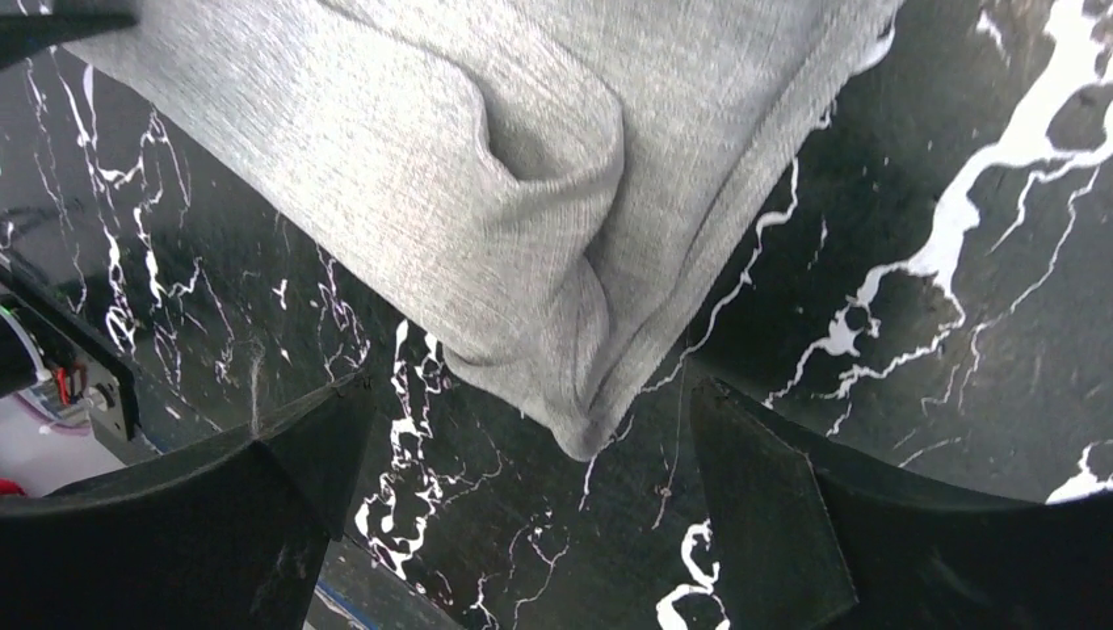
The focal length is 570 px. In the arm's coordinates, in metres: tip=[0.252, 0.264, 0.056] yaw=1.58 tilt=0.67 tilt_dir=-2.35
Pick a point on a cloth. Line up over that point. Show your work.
Cloth: at (523, 151)
Spot straight below the gripper: (555, 363)
Error right in the image ≈ -0.018 m
Error up in the image ≈ 0.055 m
Image right, in the arm's axes = (cos(yaw), sin(yaw)) = (cos(1.58), sin(1.58)) = (-0.009, 1.000)
Image up, in the arm's axes = (-sin(yaw), cos(yaw)) = (-1.000, -0.009)
Move = error right × image right + error up × image up = -0.018 × (-0.009, 1.000) + 0.055 × (-1.000, -0.009) = (-0.055, -0.018) m
New position = tip + move = (0.252, 0.264) + (-0.055, -0.018) = (0.197, 0.246) m
Length of the move = √((-0.055)² + (-0.018)²) = 0.058 m
Lined up already (within 0.02 m)? 0.058 ≥ 0.02, so no
